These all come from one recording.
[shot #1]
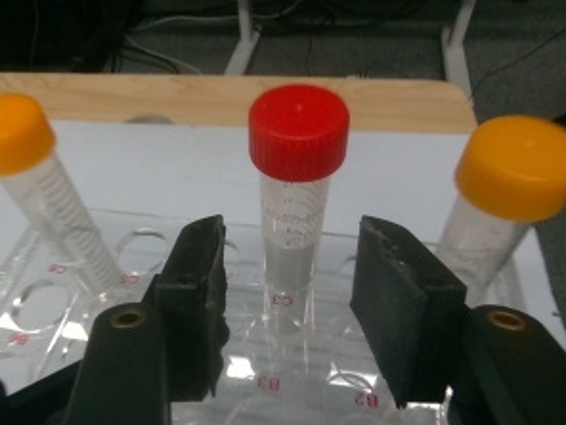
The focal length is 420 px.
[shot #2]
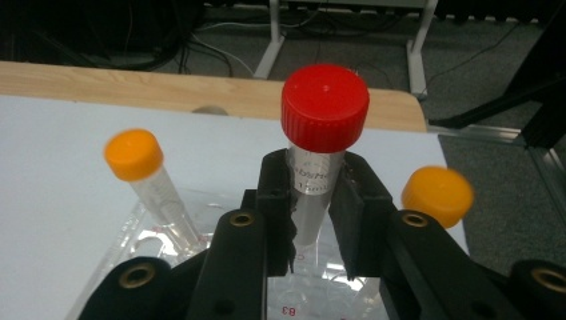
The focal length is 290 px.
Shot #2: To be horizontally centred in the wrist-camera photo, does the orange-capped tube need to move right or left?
right
